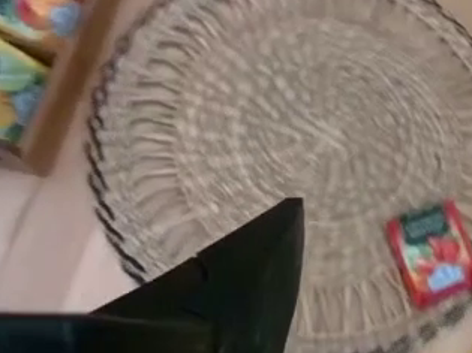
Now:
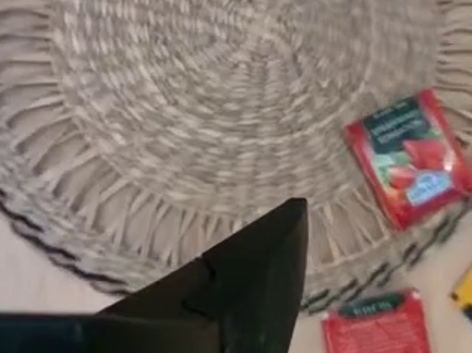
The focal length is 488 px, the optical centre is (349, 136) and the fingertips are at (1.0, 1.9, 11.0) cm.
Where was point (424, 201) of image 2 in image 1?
[441, 288]
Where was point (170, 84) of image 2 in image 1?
[257, 170]
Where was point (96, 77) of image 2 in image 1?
[203, 157]
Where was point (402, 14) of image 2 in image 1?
[435, 139]
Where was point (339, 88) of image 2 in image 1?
[382, 190]
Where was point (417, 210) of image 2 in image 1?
[434, 294]
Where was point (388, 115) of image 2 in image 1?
[419, 215]
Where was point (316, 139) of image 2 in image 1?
[361, 227]
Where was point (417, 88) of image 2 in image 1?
[442, 198]
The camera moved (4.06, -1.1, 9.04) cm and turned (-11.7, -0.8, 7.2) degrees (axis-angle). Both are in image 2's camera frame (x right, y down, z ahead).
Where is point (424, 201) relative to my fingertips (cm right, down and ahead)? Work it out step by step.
In image 1: (441, 288)
Lens distortion: small
With the camera's turn undone = (441, 288) rotated by (11.7, 0.8, -7.2) degrees = (456, 172)
Parallax in x = 456 - 424 = 32 px
Pixels from centre = 456 - 349 = 107 px
Depth = (focal length * move right - pixels from centre * move ahead) / parallax = (488 * 4.06 - 107 * 9.04) / 32 = (1981.28 - 967.28) / 32 = 1014 / 32 = 31.7 cm
Right of the camera = (x - centre x) * depth / focal length = (424 - 349) * 31.7 / 488 = 4.9 cm
Down from the camera = (y - centre y) * depth / focal length = (201 - 136) * 31.7 / 488 = 4.2 cm
Offset = (right, down, depth) - fingertips = (4.9, 4.2, 31.7) - (1.0, 1.9, 11.0) = (3.9, 2.3, 20.7) cm
Is that point where the fingertips would close? no
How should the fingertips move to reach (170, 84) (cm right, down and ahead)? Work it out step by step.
In image 1: (257, 170)
Lens distortion: small
With the camera's turn undone = (257, 170) rotated by (11.7, 0.8, -7.2) degrees = (262, 81)
Parallax in x = 262 - 170 = 92 px
Pixels from centre = 262 - 349 = -87 px
Depth = (focal length * move right - pixels from centre * move ahead) / parallax = (488 * 4.06 - (-87) * 9.04) / 92 = (1981.28 - (-786.48)) / 92 = 2767.76 / 92 = 30.1 cm
Right of the camera = (x - centre x) * depth / focal length = (170 - 349) * 30.1 / 488 = -11.0 cm
Down from the camera = (y - centre y) * depth / focal length = (84 - 136) * 30.1 / 488 = -3.2 cm
Offset = (right, down, depth) - fingertips = (-11.0, -3.2, 30.1) - (1.0, 1.9, 11.0) = (-12.0, -5.1, 19.1) cm
Is that point where the fingertips would close? no
